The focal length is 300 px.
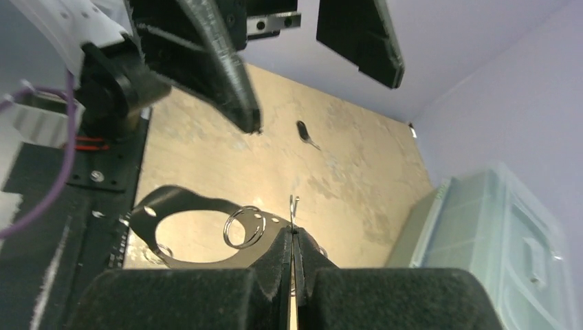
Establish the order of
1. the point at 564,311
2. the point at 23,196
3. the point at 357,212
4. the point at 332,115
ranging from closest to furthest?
1. the point at 23,196
2. the point at 564,311
3. the point at 357,212
4. the point at 332,115

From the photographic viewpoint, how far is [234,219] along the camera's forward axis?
1.482 feet

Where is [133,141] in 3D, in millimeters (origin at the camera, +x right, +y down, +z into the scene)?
(-235, -38, 427)

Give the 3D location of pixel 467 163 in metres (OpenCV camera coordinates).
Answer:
(0.448, -0.013, 0.779)

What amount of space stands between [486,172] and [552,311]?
26.1 centimetres

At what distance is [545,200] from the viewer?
0.62 metres

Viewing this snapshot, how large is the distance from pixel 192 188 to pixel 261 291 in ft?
1.42

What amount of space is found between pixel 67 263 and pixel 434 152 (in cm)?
86.4

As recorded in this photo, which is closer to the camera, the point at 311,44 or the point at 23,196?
the point at 23,196

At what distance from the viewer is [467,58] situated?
768 millimetres

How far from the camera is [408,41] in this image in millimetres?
704

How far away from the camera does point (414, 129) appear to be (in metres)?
0.95

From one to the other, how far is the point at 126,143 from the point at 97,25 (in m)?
0.16

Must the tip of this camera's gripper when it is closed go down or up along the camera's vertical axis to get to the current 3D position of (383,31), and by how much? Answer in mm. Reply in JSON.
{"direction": "up", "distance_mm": 105}

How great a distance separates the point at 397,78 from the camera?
0.494 feet

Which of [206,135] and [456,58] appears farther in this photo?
[456,58]

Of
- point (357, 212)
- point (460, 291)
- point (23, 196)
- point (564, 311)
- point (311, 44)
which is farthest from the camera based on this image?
point (311, 44)

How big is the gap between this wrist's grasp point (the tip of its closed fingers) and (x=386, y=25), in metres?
0.12

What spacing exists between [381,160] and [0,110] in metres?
0.70

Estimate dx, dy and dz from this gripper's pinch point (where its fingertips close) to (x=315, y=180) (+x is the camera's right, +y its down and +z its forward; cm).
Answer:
(4.0, -1.2, 44.4)

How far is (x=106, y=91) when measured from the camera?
1.023 feet

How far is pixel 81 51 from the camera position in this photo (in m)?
0.31

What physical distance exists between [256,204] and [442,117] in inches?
25.81

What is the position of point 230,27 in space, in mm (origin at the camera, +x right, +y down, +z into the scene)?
(-38, -80, 169)

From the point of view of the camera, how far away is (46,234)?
0.32 meters

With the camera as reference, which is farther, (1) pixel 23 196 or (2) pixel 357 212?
(2) pixel 357 212

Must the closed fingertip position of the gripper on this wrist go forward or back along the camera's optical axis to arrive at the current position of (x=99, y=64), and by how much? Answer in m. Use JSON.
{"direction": "forward", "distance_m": 0.157}
